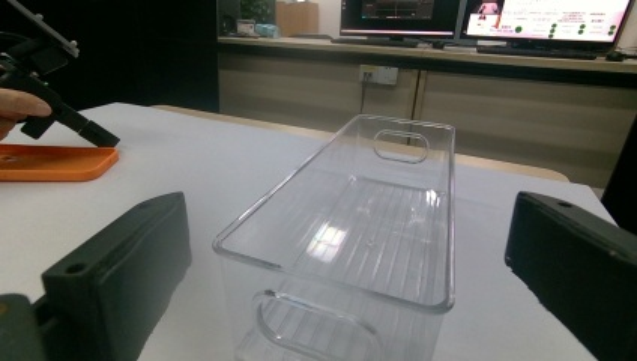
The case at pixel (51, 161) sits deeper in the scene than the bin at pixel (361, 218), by 0.09 meters.
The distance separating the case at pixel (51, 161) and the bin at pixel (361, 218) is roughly 0.38 meters.
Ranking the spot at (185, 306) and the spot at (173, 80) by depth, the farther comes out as the spot at (173, 80).
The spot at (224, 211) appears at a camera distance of 0.30 meters.
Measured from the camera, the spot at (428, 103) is 1.47 meters away.
